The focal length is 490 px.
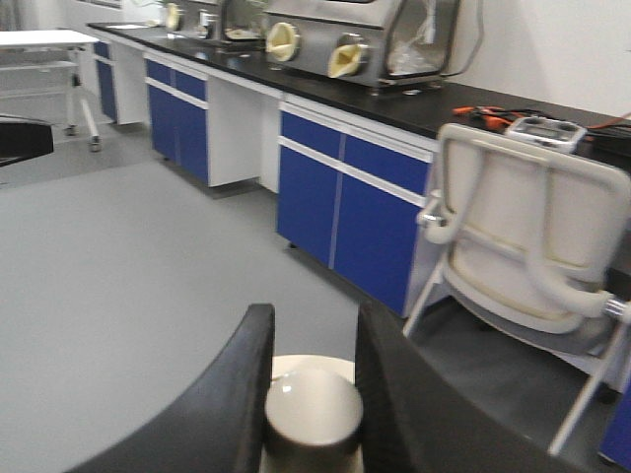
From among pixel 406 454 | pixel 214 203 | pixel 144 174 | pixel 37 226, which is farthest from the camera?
pixel 144 174

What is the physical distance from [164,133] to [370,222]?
1784mm

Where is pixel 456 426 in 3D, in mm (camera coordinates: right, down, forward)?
(20, 30, 71)

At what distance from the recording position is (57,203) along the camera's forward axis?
2.571m

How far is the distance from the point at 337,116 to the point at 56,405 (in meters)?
1.256

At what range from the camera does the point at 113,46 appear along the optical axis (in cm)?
338.4

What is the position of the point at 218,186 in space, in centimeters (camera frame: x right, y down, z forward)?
(-59.0, -21.0, 289.7)

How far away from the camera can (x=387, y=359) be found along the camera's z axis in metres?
0.088

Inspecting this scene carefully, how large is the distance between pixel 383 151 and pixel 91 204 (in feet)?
5.691

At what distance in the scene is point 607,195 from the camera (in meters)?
0.893

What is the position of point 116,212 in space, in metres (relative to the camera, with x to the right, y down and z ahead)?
(-1.038, -0.049, 2.518)

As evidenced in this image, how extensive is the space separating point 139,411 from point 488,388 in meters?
1.063

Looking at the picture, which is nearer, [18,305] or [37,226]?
[18,305]

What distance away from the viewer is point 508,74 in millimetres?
1937

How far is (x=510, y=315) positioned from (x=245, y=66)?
163.5cm

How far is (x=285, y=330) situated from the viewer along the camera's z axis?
68.28 inches

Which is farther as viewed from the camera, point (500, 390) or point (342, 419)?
point (500, 390)

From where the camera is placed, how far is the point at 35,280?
1932 millimetres

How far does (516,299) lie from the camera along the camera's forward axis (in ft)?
3.780

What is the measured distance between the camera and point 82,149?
10.969 feet

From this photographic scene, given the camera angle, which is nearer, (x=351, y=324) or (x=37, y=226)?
(x=351, y=324)

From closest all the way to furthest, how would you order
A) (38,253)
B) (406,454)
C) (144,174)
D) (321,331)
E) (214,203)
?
(406,454), (321,331), (38,253), (214,203), (144,174)

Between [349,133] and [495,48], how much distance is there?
2.473 ft
